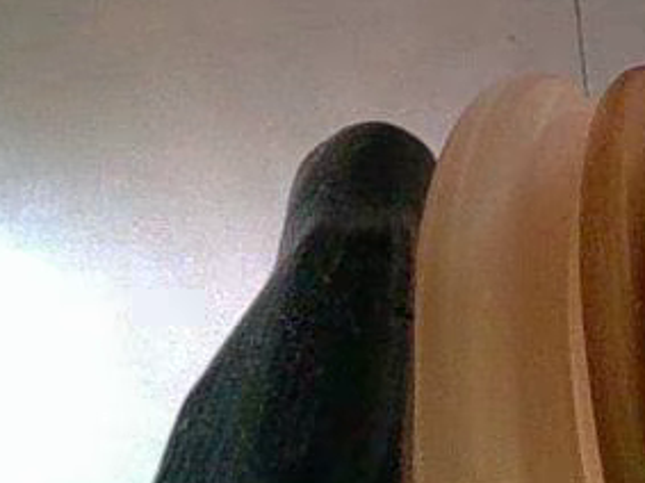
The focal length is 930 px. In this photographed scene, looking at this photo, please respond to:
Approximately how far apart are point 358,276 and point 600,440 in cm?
2.2

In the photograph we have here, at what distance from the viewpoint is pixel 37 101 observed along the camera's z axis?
73.5cm

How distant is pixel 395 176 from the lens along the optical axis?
0.090 m

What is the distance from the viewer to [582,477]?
0.071m

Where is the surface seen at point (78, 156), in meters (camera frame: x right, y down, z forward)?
(-0.181, -0.066, 0.733)

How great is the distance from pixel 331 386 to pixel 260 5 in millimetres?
624

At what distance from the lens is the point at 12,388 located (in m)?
0.796

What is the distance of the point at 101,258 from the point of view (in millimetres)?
745

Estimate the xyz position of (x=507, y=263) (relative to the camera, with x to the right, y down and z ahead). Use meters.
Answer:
(0.017, 0.002, 0.083)

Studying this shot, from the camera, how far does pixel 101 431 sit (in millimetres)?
777

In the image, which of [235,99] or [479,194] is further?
[235,99]

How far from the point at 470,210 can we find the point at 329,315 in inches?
0.97

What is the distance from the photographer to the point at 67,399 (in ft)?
2.563

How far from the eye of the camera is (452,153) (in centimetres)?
9.7

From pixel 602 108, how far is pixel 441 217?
23 mm

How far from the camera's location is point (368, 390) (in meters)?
0.064

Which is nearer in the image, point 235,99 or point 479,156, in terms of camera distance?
point 479,156

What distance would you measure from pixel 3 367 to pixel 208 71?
0.298 m

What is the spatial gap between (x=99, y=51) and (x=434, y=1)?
0.842 ft

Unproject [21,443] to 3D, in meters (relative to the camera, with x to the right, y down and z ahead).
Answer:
(-0.235, 0.158, 0.805)
